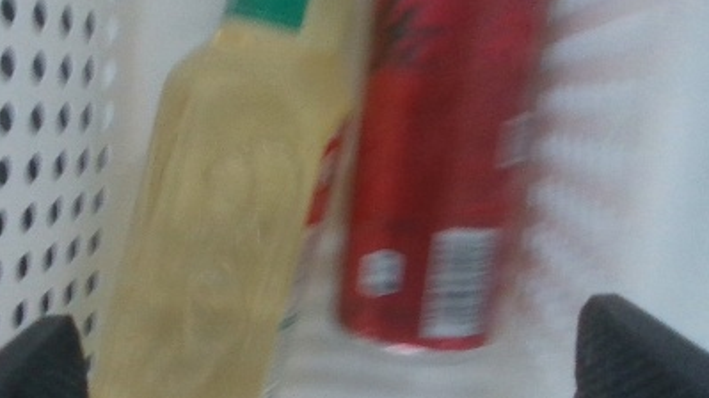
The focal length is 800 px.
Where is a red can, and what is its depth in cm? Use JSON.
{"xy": [446, 128], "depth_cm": 24.4}
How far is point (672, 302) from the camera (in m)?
0.302
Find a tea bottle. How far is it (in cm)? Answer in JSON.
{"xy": [215, 251], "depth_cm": 23.4}
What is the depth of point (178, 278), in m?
0.236
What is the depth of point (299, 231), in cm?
23.0
